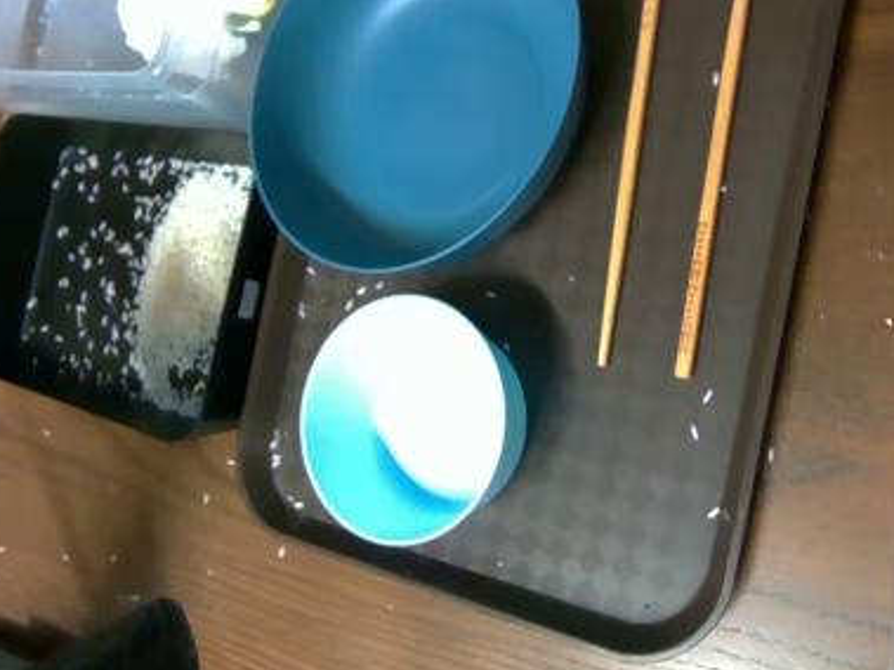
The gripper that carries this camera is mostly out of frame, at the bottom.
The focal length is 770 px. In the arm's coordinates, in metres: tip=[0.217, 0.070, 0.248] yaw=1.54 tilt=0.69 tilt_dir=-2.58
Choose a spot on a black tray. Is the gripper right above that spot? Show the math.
Black tray: at (595, 553)
Spot straight below the gripper: (815, 530)
Error right in the picture ≈ -0.101 m
Error up in the picture ≈ -0.013 m
Picture right, in the arm's axes = (cos(yaw), sin(yaw)) = (cos(1.54), sin(1.54)) = (0.031, 1.000)
Picture up, in the arm's axes = (-sin(yaw), cos(yaw)) = (-1.000, 0.031)
Move = error right × picture right + error up × picture up = -0.101 × (0.031, 1.000) + (-0.013) × (-1.000, 0.031) = (0.010, -0.101) m
Target = tip + move = (0.217, 0.070) + (0.010, -0.101) = (0.227, -0.031) m
Distance to move = √(0.010² + (-0.101)²) = 0.101 m
Lined up (within 0.02 m)? 0.101 ≥ 0.02, so no
